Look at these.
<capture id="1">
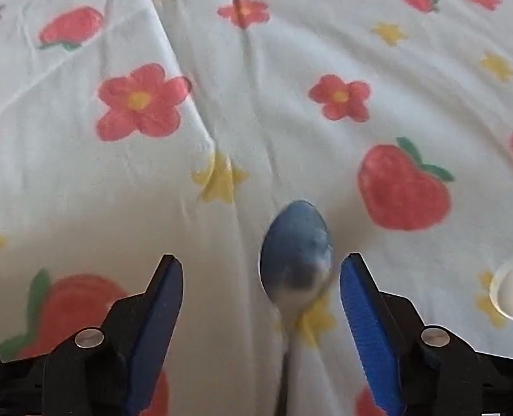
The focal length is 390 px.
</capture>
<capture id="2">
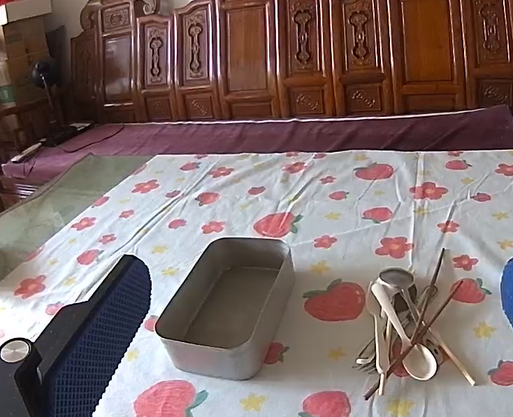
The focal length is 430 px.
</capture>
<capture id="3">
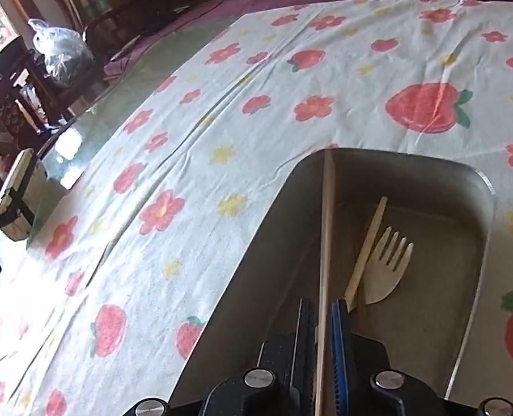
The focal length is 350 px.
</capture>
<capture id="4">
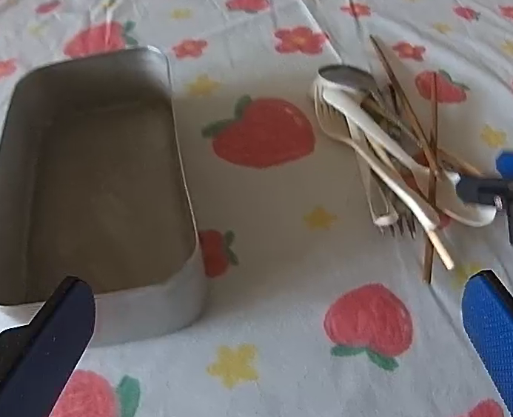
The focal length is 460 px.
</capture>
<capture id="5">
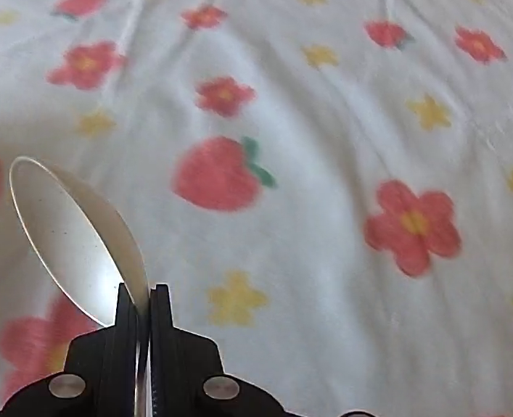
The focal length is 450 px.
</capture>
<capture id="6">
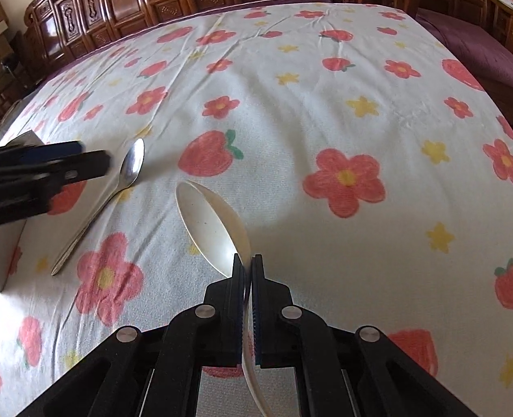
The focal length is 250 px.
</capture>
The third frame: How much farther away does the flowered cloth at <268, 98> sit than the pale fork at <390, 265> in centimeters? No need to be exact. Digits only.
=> 20
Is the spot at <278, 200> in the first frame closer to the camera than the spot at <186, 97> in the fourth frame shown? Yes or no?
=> Yes
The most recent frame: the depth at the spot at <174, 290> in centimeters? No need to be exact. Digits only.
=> 14
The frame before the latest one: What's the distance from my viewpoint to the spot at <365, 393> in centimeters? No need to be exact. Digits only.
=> 18
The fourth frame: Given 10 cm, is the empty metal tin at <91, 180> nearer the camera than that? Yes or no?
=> No
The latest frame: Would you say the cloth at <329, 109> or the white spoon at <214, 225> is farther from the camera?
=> cloth
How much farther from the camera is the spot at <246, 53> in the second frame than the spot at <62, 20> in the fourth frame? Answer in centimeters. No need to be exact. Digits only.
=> 117
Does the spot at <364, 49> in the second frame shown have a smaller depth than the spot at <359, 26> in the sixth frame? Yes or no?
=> No
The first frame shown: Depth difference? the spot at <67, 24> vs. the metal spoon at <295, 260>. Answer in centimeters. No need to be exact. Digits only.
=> 8
